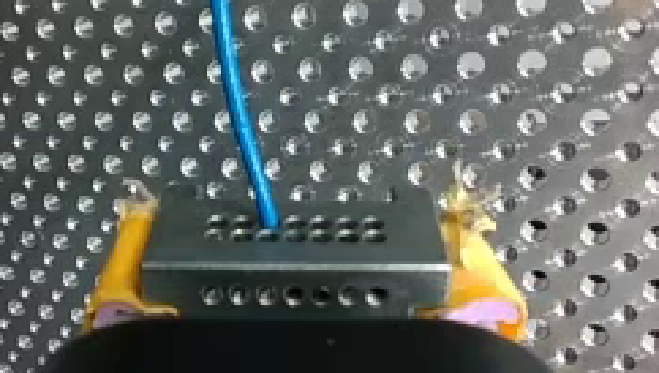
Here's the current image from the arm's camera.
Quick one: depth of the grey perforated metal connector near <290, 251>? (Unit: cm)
11.3 centimeters

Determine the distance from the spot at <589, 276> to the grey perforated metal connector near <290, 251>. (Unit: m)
0.206 meters

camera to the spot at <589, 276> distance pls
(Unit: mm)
293 millimeters

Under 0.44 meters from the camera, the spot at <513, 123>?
Yes

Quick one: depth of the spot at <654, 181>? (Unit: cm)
27.1 centimeters

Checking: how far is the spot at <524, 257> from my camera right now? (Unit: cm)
29.7 centimeters

